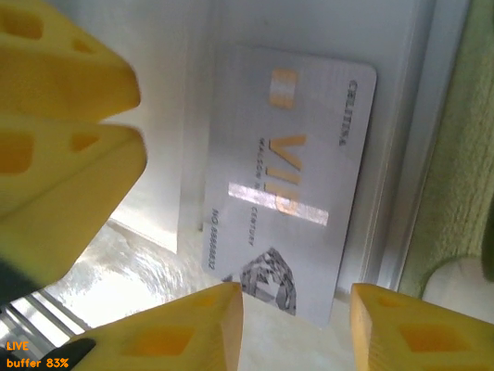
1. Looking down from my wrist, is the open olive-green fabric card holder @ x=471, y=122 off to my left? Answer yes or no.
no
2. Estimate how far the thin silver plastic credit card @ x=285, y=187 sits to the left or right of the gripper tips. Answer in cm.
left by 0.3 cm
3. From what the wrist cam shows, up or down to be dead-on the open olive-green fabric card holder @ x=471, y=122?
up
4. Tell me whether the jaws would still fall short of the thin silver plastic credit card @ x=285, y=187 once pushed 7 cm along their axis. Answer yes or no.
no
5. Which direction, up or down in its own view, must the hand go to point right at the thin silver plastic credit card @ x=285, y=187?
up
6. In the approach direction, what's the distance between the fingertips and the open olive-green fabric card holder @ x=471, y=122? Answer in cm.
approximately 1.9 cm
